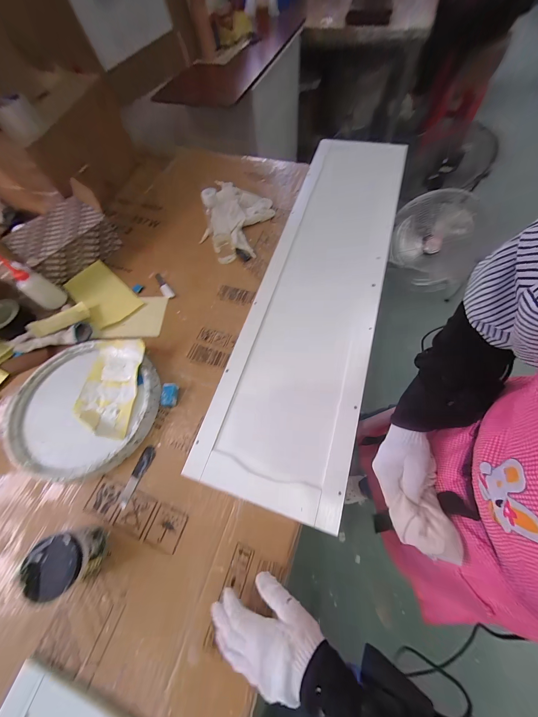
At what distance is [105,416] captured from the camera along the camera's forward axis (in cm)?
49.9

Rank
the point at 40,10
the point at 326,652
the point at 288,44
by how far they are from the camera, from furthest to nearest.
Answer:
the point at 288,44 > the point at 40,10 > the point at 326,652

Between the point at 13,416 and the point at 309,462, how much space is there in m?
0.608

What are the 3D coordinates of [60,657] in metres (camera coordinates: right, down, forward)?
(-0.312, 0.447, 0.361)

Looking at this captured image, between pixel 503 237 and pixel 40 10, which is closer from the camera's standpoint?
pixel 40 10

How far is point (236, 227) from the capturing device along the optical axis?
727mm

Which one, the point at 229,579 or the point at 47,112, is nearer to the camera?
the point at 229,579

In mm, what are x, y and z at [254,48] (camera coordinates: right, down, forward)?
(-82, -1715, 1336)

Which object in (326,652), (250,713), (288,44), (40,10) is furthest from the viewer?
(288,44)

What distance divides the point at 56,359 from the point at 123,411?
21.7 cm

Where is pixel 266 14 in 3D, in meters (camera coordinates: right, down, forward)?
(-0.011, -1.832, 1.285)

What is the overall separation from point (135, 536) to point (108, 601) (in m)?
0.090

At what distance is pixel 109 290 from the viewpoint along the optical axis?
66.2 centimetres

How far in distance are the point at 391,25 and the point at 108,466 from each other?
2.294 metres

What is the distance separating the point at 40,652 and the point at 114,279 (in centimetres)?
73.9

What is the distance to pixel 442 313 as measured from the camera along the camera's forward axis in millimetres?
1319

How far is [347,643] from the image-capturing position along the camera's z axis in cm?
84.7

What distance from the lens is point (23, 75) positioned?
2.107 feet

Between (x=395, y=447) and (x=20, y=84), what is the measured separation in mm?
1257

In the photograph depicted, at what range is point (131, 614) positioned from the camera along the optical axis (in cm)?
38.4

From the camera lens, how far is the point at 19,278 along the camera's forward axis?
1.862 feet

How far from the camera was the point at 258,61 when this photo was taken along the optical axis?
1.396 m

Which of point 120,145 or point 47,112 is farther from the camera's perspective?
point 120,145
